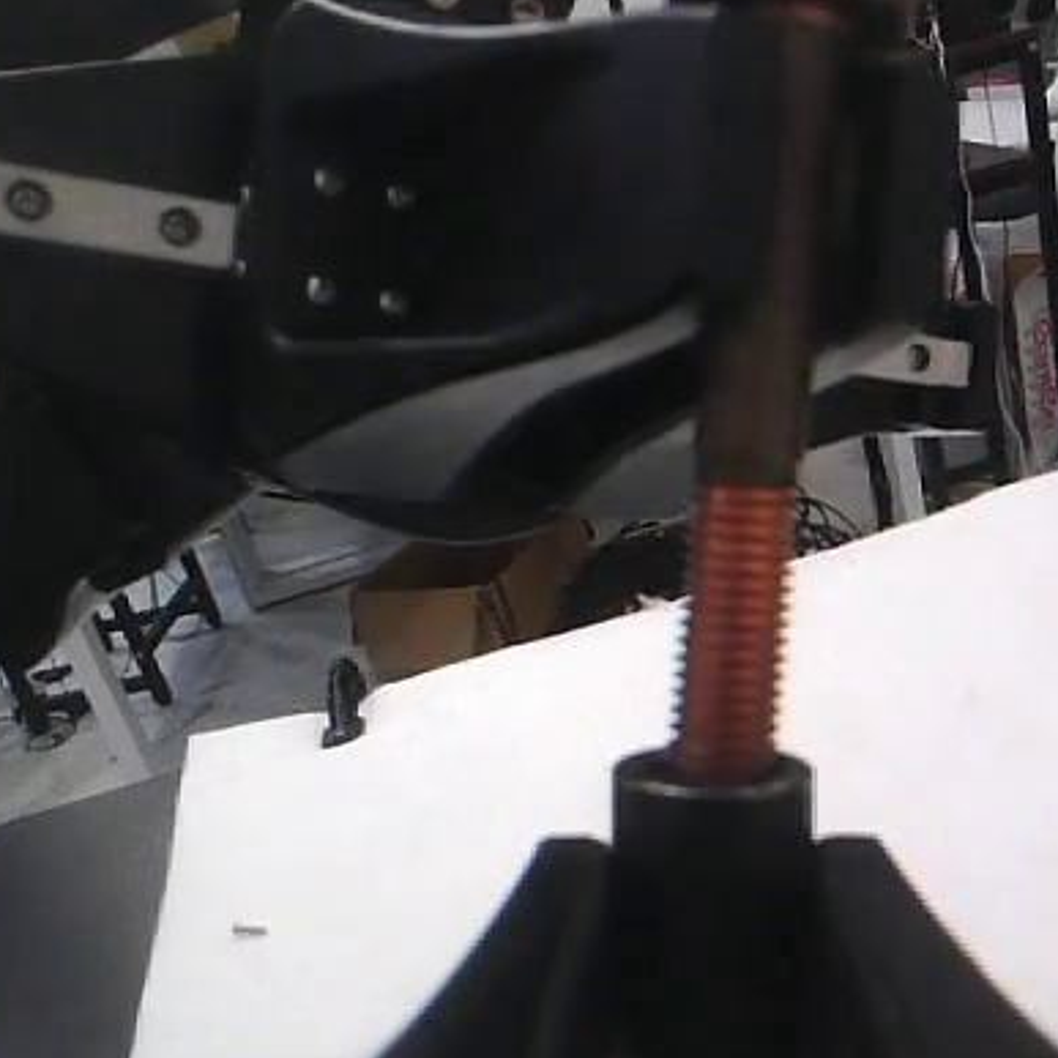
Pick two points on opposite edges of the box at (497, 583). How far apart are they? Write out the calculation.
Physical span ≈ 37.7 cm
Endpoints: (356, 627), (583, 558)
Span in pixels = sqrt((583 - 356)^2 + (627 - 558)^2) = 237 px
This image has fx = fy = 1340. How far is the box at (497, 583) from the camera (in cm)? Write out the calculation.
Distance from the camera = focal length * physical span / span in pixels = 1340 * 37.7 / 237 = 213.2 cm
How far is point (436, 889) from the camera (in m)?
0.545
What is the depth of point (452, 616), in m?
2.011
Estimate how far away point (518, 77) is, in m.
0.125
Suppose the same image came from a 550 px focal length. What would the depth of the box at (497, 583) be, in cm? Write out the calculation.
Distance from the camera = focal length * physical span / span in pixels = 550 * 37.7 / 237 = 87.5 cm
